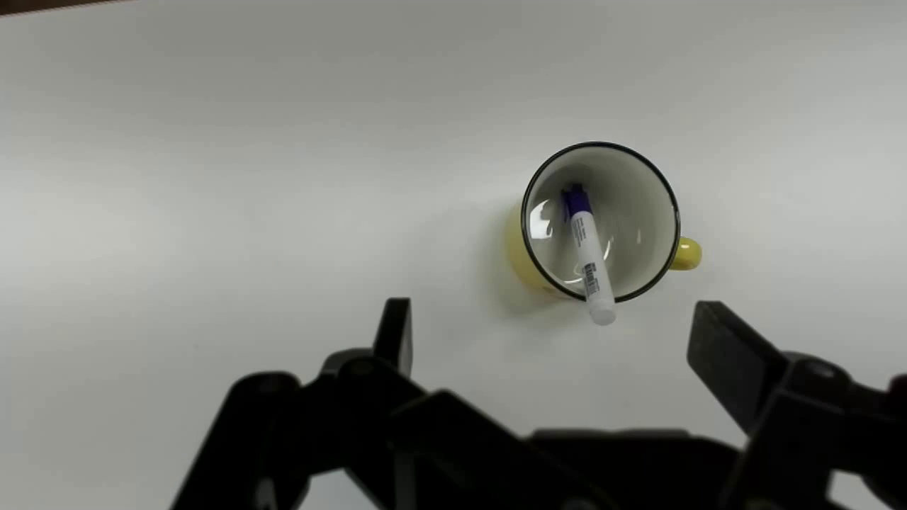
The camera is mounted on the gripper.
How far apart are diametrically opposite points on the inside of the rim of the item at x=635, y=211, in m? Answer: 0.088
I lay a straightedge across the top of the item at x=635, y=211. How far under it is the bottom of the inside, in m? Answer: 0.079
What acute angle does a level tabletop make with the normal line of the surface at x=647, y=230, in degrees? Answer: 5
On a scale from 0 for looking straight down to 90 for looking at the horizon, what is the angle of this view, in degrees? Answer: 7
